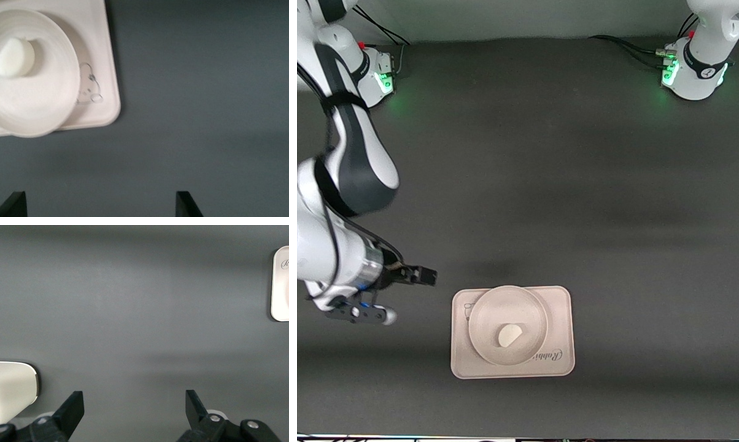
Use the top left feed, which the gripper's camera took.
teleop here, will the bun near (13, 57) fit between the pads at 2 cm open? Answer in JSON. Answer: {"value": false}
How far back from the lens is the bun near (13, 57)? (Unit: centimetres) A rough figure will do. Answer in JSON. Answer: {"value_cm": 37}
